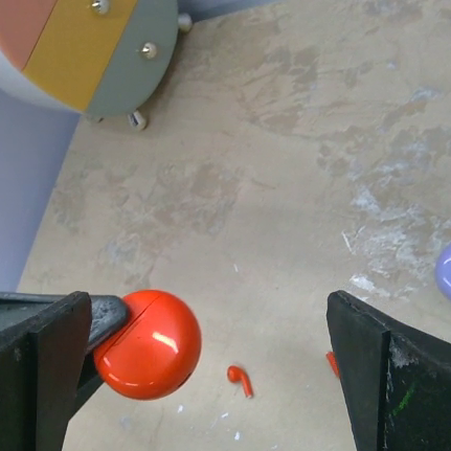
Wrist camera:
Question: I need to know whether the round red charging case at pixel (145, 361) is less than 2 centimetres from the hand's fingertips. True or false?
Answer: false

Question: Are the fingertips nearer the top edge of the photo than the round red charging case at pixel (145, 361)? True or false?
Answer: true

